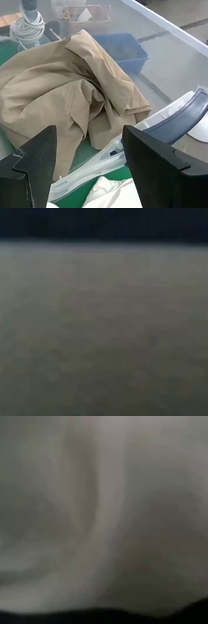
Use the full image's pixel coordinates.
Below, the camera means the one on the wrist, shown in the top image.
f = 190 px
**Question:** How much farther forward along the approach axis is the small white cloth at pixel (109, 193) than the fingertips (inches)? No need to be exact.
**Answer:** 7 in.

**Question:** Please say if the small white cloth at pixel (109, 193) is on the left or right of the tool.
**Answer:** Right.

